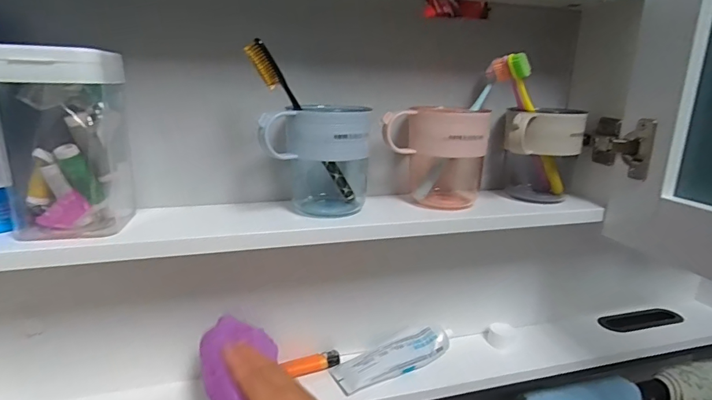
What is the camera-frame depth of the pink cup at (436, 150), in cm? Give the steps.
Edge pixels: (382, 137), (489, 137)
Actual size across the view ≈ 11.6 cm
Size in pixels = 489 - 382 = 107 px
Focal length ≈ 430 px
Distance = focal length * actual size / size in pixels = 430 * 11.6 / 107 = 46.6 cm
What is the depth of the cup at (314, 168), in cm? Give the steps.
Edge pixels: (257, 135), (369, 135)
Actual size across the view ≈ 11.1 cm
Size in pixels = 369 - 257 = 112 px
Distance = focal length * actual size / size in pixels = 430 * 11.1 / 112 = 42.6 cm
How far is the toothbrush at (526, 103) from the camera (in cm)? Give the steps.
Edge pixels: (515, 52), (555, 195)
Actual size across the view ≈ 16.6 cm
Size in pixels = sqrt((555 - 515)^2 + (195 - 52)^2) = 148 px
Distance = focal length * actual size / size in pixels = 430 * 16.6 / 148 = 48.2 cm
